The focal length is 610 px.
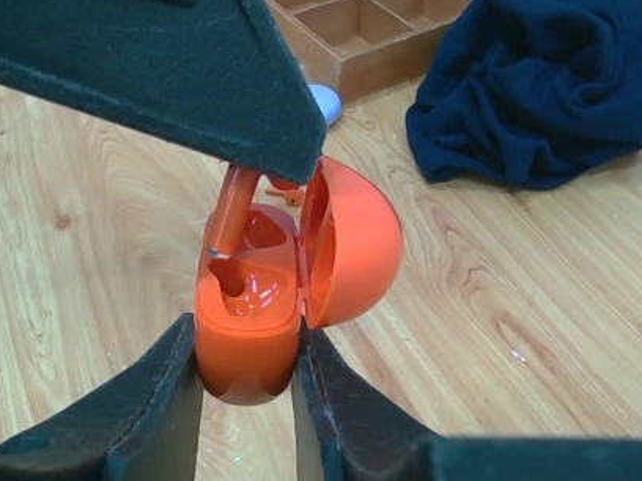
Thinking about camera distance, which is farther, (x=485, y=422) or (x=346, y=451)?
(x=485, y=422)

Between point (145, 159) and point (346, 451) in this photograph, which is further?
point (145, 159)

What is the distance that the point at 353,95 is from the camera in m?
0.558

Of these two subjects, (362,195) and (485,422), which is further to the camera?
(485,422)

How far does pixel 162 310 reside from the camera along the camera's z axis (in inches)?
15.65

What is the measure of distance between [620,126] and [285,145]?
430 mm

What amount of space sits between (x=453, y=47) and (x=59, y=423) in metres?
0.498

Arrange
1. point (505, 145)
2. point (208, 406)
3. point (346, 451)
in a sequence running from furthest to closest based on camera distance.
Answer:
point (505, 145), point (208, 406), point (346, 451)

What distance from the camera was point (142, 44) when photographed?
100 millimetres

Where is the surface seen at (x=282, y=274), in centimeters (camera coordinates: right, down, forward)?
(-0.8, 0.7, 12.1)

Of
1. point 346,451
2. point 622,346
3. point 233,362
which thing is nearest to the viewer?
point 346,451

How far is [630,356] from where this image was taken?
15.69 inches

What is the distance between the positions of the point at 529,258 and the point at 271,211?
1.161 feet

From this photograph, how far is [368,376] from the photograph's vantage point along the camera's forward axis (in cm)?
37.6

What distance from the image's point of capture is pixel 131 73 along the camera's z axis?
0.329 ft

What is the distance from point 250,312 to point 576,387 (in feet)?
1.061

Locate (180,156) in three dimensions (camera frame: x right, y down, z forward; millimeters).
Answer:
(-117, -69, 501)

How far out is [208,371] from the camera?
0.374ft

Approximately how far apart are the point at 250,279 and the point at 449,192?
38.8 cm

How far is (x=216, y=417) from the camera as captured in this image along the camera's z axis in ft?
1.148

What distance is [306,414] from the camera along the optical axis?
9.5cm

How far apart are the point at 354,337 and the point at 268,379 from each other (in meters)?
0.283

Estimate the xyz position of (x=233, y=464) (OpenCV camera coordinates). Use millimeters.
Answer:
(-48, 124, 333)
